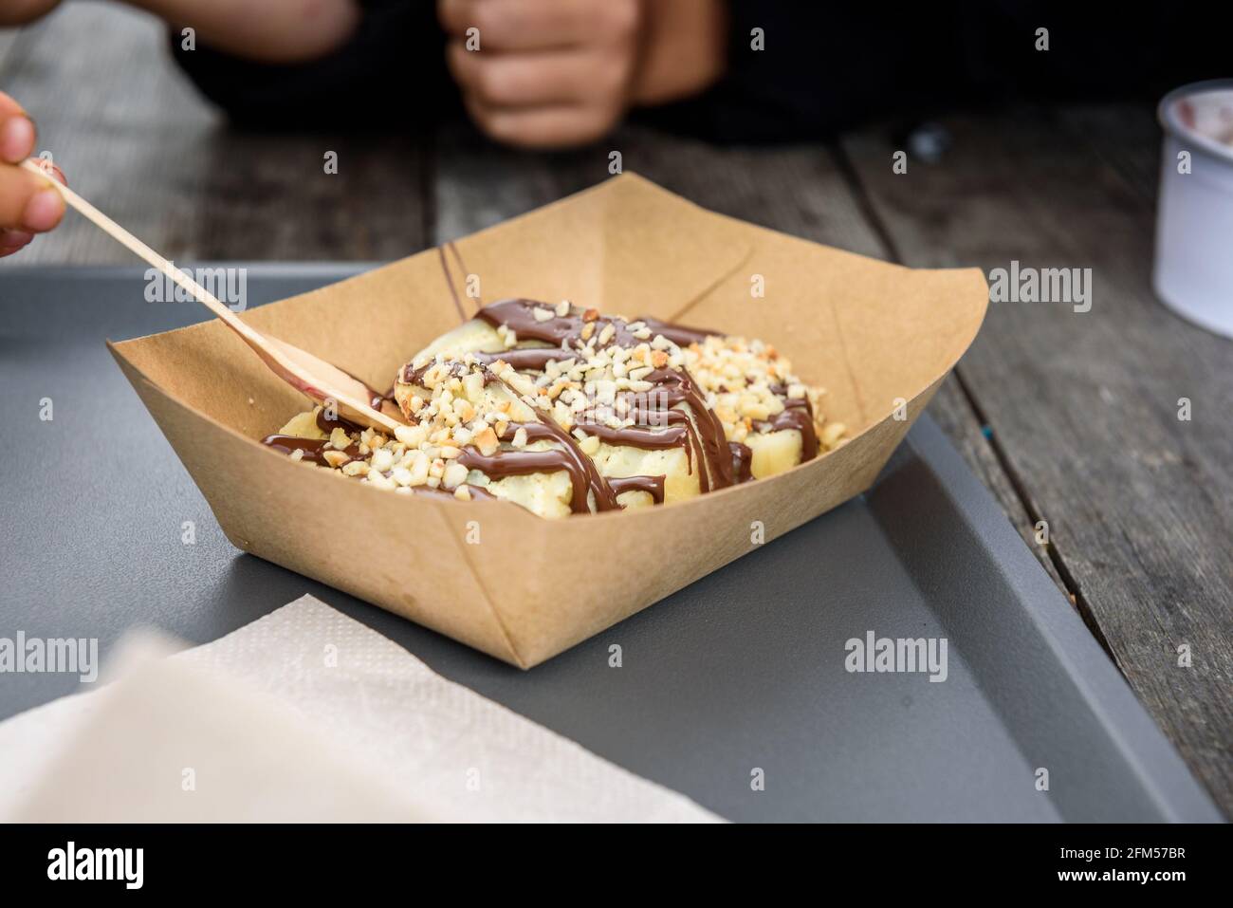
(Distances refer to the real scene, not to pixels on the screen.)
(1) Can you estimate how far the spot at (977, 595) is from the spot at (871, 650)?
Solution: Around 2.2 centimetres.
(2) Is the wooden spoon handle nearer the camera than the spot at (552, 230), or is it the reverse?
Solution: The closer one is the wooden spoon handle.
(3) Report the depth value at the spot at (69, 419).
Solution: About 35.6 centimetres from the camera.
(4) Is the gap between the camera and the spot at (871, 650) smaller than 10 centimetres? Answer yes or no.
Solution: No.
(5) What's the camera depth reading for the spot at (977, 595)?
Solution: The depth is 31.3 centimetres.
